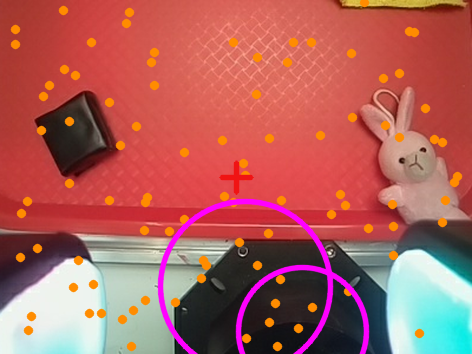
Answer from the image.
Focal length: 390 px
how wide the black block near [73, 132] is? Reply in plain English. To grasp the black block near [73, 132], the gripper must open about 1.8 inches.
